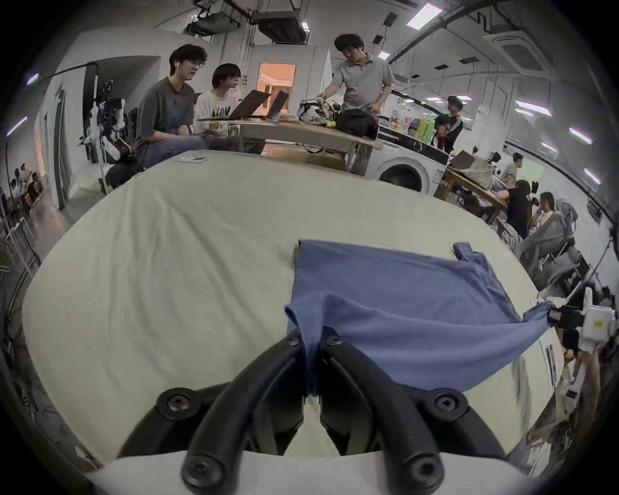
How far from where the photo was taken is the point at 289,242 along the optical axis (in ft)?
1.171

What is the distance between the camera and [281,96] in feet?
3.235

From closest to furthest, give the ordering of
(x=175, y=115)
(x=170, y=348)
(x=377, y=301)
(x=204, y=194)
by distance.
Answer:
1. (x=170, y=348)
2. (x=377, y=301)
3. (x=204, y=194)
4. (x=175, y=115)

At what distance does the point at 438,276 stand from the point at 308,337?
0.388m

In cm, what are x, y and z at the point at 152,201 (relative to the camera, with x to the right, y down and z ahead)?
(-43.6, -12.9, 37.5)

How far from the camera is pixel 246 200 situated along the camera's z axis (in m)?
0.452

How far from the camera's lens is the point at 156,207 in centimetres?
36.0

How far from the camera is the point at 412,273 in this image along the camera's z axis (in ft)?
1.128

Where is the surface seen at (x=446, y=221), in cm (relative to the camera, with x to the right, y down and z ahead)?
(59.0, -11.7, 64.8)

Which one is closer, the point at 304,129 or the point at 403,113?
the point at 304,129

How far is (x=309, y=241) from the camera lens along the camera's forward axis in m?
0.353

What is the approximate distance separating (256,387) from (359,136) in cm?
117.5

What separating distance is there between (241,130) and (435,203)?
1245 mm

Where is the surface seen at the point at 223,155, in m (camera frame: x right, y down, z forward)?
(-0.416, -0.449, 0.754)

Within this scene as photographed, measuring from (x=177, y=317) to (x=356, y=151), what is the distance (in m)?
1.241

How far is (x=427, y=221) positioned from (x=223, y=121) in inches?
42.21

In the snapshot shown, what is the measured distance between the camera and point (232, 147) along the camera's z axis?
1111 millimetres

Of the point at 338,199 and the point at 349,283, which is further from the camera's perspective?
the point at 338,199

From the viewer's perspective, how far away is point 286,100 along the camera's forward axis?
1094mm

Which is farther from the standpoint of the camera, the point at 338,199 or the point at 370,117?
the point at 370,117

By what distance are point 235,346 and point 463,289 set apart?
18.71 inches

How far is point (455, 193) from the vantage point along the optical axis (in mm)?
3498

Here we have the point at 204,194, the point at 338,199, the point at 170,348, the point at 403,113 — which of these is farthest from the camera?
the point at 403,113
